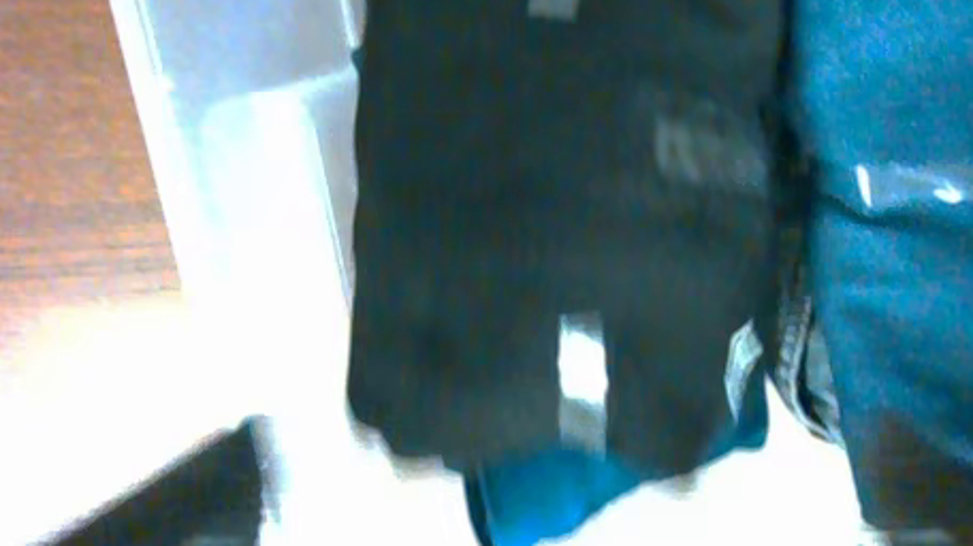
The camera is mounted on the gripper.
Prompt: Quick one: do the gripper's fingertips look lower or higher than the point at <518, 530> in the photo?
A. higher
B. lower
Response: A

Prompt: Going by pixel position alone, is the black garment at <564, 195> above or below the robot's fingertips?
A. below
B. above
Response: B

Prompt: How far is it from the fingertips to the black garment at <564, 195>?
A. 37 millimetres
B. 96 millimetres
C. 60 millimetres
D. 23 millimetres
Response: B

